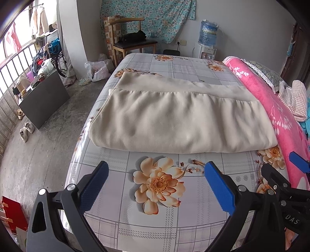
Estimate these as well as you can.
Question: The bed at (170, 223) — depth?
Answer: 15.2 cm

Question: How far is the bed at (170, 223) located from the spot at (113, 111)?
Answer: 25.8 cm

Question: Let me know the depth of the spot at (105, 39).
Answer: 119.1 cm

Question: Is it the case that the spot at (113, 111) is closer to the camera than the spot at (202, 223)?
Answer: No

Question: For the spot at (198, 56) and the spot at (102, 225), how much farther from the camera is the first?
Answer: 123.1 cm

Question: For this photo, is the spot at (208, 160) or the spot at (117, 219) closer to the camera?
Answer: The spot at (117, 219)

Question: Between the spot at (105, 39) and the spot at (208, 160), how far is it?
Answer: 183.1 cm

